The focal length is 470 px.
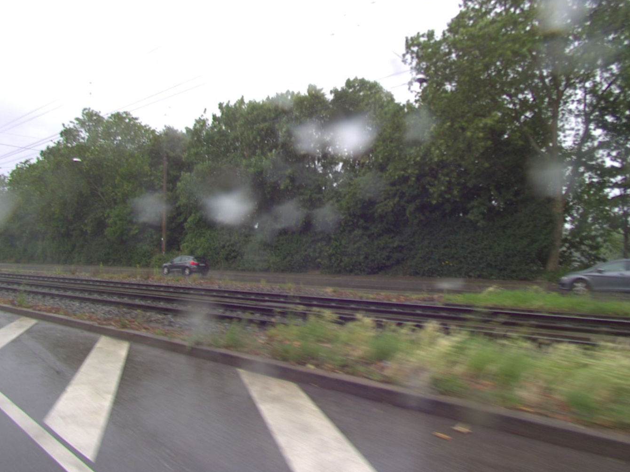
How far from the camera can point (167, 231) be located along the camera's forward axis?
48.3 m

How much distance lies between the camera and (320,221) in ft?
108

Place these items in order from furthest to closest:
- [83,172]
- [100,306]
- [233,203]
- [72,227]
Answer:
[72,227] → [83,172] → [233,203] → [100,306]

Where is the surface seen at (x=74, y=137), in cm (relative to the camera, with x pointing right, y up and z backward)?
(-2696, 1067, -5214)

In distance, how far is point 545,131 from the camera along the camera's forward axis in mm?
27369

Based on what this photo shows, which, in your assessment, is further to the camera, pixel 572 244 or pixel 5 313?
pixel 572 244

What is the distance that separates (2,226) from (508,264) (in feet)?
250

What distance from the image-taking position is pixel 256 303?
13.5 meters

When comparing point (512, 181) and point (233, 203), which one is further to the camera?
point (233, 203)

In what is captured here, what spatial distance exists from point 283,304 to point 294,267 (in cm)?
2269

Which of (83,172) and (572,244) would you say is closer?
(572,244)

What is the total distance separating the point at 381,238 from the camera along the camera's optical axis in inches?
1230

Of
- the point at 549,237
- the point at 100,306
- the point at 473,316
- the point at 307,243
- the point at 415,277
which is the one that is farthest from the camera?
the point at 307,243

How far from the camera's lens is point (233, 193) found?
3797 centimetres

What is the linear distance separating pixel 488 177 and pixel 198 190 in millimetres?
25891

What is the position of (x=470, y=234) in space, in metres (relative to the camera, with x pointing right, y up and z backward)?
(8.93, 0.06, -27.14)

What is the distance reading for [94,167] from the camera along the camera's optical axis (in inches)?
1964

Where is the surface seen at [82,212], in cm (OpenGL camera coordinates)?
(-2818, 284, -5642)

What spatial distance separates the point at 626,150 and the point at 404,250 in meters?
13.9

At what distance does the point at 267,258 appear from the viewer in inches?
1460

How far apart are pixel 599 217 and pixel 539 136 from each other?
6687mm

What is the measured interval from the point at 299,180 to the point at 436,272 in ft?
41.7

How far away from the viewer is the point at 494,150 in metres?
26.2
